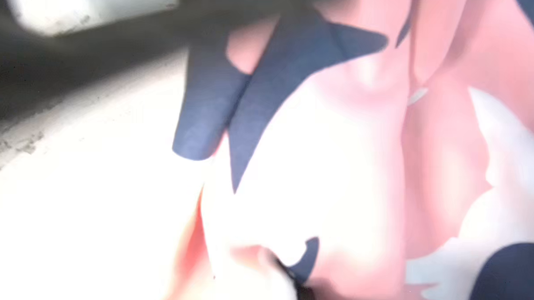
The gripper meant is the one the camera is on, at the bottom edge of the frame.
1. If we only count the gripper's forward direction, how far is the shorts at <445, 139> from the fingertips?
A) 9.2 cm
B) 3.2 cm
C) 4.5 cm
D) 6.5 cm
B)
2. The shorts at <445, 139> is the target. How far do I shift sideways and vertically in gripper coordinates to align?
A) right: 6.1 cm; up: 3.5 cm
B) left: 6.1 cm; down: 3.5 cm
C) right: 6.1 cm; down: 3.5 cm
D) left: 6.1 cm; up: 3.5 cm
A)
